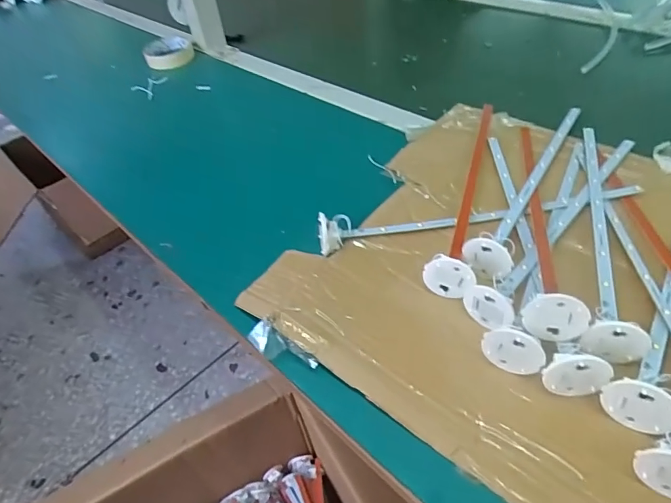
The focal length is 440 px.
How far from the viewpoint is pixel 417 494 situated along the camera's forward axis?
0.259 metres

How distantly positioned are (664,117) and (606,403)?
416 mm

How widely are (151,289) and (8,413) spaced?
0.494 metres

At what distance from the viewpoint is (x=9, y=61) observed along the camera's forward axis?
113.3cm

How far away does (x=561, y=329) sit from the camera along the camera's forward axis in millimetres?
288

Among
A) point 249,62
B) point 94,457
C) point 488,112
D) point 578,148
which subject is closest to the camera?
point 578,148

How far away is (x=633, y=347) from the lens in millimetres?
278

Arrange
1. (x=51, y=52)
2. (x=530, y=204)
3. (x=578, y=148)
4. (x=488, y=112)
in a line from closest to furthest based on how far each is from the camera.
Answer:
(x=530, y=204) < (x=578, y=148) < (x=488, y=112) < (x=51, y=52)

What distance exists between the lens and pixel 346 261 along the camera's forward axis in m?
0.377

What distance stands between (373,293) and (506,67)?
46.7 centimetres

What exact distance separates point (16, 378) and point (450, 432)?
4.702ft

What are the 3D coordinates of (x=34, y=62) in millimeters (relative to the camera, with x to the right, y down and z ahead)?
(-801, -502, 1177)

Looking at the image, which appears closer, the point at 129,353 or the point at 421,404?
the point at 421,404

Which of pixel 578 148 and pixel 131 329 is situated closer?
pixel 578 148

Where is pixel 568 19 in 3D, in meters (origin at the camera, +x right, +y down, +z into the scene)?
(0.380, -0.378, 0.721)

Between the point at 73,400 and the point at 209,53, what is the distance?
0.981 meters

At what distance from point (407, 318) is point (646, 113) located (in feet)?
1.402

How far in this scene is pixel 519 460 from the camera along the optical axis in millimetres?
264

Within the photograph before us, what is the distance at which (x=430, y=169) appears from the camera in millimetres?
450

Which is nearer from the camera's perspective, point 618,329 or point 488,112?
point 618,329

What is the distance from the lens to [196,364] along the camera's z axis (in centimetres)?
123.3

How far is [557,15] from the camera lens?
73.8cm

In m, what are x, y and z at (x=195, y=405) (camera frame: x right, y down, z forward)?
(-0.361, 0.399, 1.146)
